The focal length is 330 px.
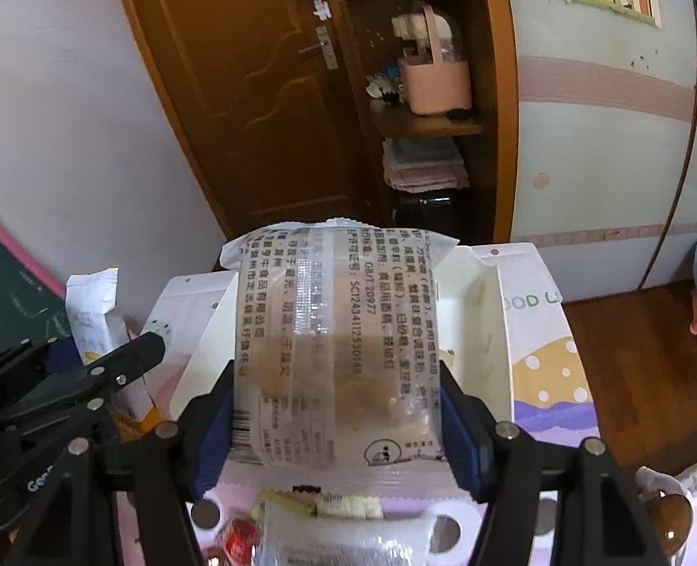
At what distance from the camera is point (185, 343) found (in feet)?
1.486

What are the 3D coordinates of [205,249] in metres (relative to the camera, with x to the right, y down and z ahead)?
(-0.724, -0.168, 1.538)

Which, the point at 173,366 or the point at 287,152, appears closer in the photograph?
the point at 173,366

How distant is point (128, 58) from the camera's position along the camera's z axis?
88.9 cm

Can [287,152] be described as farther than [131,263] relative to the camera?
Yes

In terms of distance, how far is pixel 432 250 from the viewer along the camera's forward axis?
0.124m

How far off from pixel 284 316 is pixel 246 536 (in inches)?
10.37

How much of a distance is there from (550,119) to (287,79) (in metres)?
1.008

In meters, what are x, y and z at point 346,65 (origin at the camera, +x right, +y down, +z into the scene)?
(0.001, -0.855, 1.073)

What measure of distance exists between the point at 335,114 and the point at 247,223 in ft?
2.512

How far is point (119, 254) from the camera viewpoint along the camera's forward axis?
96.8 centimetres

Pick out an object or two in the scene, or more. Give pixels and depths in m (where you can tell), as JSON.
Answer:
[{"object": "white bin", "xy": [486, 339], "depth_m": 0.329}, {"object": "wide clear-wrapped pastry packet", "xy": [335, 355]}, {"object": "oat-stick packet", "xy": [96, 318], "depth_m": 0.125}]

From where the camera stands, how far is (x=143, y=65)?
3.245ft

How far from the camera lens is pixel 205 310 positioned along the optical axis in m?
0.495

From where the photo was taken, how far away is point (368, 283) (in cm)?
10.8

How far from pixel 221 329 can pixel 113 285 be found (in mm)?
245

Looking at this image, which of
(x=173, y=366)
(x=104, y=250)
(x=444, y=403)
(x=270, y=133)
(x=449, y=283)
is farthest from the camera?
(x=270, y=133)

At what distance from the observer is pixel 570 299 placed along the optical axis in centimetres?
106.9
